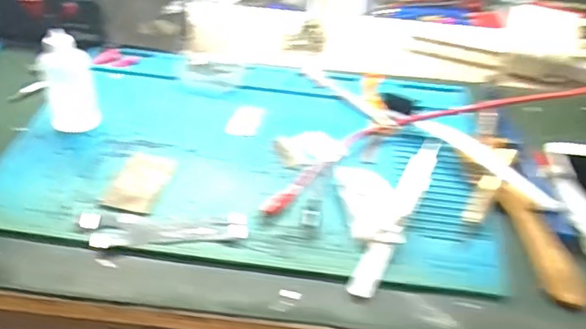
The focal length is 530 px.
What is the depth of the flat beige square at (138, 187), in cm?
40.3
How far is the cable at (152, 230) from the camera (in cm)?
36.8
